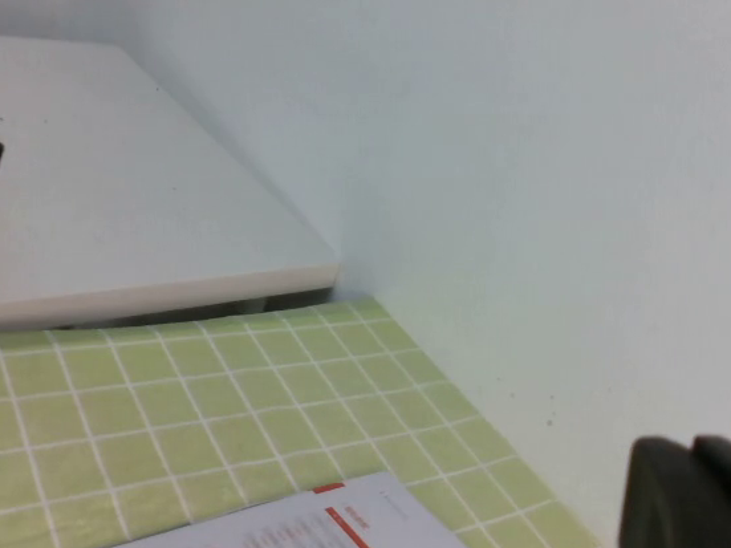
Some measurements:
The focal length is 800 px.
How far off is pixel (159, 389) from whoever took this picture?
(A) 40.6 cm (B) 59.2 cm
B
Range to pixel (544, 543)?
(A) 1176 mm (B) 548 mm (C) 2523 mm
B
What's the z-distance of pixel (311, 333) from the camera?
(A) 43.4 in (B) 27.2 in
B
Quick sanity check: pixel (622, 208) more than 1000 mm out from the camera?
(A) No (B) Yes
A
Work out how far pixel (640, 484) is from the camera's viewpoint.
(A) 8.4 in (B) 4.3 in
B
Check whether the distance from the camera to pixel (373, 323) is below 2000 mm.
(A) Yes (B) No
A
